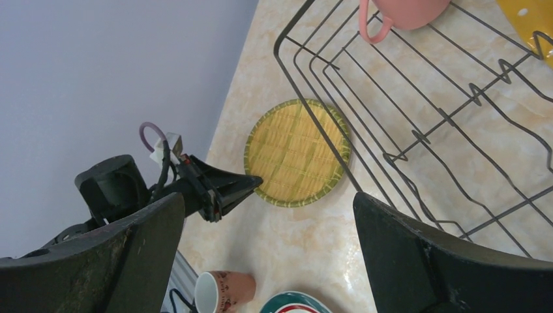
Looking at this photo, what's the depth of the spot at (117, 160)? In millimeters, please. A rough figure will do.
about 355 mm

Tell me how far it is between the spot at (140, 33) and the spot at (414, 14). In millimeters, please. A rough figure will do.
about 521 mm

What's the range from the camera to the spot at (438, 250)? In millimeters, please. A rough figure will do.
about 75 mm

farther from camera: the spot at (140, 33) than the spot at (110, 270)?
yes

